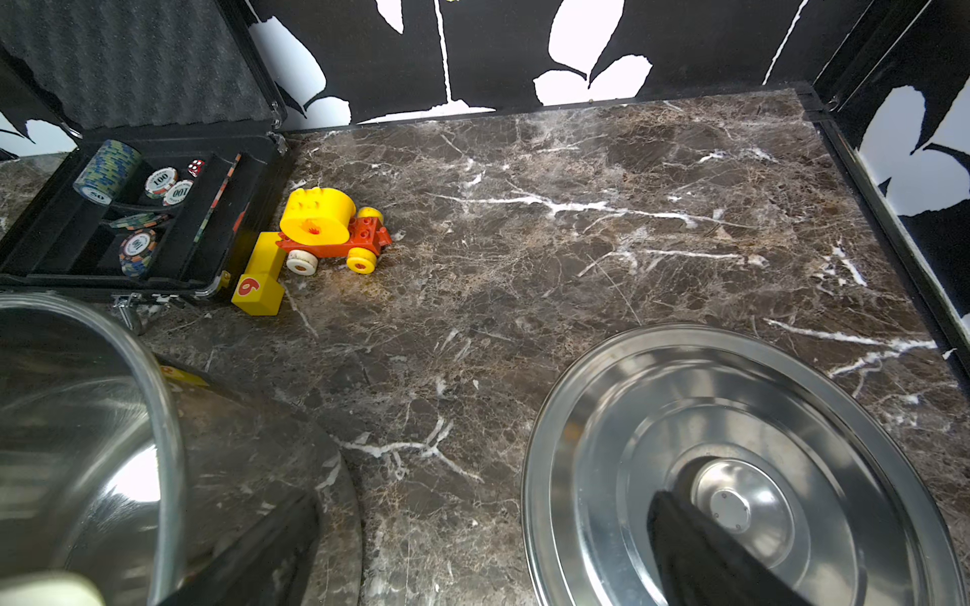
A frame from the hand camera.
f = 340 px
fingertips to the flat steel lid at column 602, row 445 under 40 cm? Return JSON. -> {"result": true}
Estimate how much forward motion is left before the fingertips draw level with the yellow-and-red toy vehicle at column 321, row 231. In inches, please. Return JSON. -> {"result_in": 9.9}
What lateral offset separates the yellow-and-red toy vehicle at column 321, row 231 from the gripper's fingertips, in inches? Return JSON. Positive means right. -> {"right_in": -6.0}
